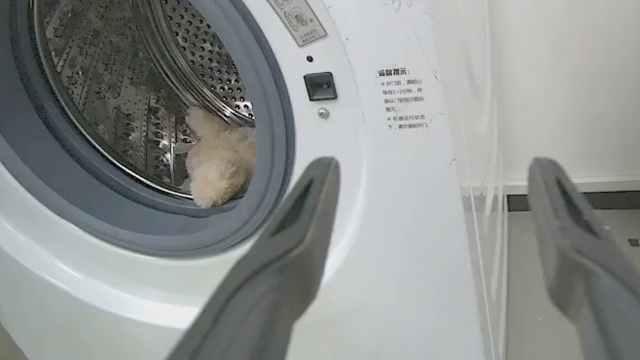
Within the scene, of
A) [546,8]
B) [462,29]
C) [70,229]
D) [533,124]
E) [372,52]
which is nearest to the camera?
[372,52]

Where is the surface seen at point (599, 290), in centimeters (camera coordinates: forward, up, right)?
(7.4, -1.9, 4.6)

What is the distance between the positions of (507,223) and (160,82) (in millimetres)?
636

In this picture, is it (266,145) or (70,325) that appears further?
(70,325)

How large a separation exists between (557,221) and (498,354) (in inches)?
21.09

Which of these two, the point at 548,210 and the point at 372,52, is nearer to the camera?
the point at 548,210

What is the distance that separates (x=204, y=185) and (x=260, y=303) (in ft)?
1.692

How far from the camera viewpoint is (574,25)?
27.67 inches

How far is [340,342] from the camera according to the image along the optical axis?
495mm

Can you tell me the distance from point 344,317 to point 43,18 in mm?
445

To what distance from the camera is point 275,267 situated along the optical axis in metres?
0.082

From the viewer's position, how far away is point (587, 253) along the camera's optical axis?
0.258ft

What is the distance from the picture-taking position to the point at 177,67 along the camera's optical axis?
2.337 feet

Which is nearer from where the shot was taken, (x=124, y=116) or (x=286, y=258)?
(x=286, y=258)

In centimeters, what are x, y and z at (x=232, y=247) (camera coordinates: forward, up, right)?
(51.2, -6.6, -8.3)

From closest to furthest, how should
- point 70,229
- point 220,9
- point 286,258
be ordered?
point 286,258
point 220,9
point 70,229

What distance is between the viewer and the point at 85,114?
628 mm

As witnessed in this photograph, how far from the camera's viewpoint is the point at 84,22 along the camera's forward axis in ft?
1.978

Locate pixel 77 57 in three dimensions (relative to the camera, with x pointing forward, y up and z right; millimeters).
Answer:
(610, 143, -276)

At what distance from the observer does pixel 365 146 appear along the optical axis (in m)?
0.364

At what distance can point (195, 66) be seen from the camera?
0.709 meters

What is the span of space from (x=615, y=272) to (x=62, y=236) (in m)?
0.615
